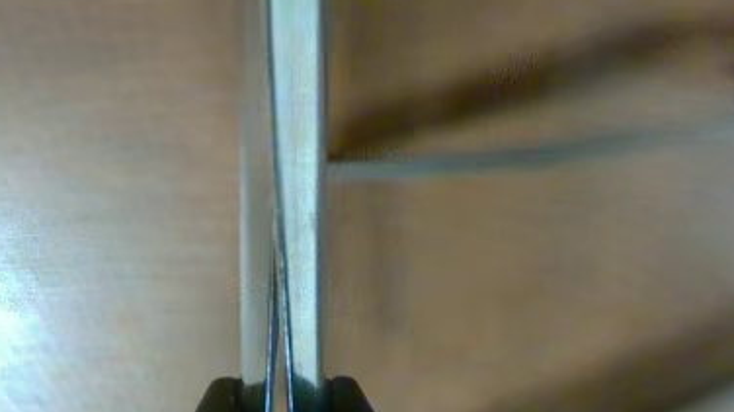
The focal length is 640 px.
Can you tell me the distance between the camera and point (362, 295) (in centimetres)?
14.9

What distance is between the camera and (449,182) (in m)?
0.138

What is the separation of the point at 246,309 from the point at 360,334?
0.035m

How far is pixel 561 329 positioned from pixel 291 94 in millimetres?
133

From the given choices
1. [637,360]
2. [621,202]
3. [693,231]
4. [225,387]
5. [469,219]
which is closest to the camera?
[225,387]

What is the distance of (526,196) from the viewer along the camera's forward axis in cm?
15.2

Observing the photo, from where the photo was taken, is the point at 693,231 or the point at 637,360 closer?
the point at 693,231

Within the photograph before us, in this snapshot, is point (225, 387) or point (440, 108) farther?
point (440, 108)

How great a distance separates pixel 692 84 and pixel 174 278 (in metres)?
0.123

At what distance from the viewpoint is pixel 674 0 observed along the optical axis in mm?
133

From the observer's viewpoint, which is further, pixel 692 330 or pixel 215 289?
pixel 692 330

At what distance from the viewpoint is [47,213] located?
0.325 ft

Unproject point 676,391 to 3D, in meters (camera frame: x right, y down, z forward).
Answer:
(0.127, 0.076, 0.280)

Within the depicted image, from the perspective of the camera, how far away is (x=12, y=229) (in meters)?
0.098

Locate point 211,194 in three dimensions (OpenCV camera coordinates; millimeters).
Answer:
(-28, -2, 112)

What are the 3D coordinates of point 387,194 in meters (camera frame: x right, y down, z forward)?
(0.004, -0.002, 0.132)

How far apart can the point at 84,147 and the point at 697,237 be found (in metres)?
0.179

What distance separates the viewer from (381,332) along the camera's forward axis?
16.2 centimetres

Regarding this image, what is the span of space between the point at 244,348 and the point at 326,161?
0.052 metres

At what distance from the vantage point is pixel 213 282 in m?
0.126

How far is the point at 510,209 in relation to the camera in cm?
15.3

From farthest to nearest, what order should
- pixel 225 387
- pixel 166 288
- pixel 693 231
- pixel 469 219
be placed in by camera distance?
pixel 693 231
pixel 469 219
pixel 166 288
pixel 225 387

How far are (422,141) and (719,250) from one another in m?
0.135
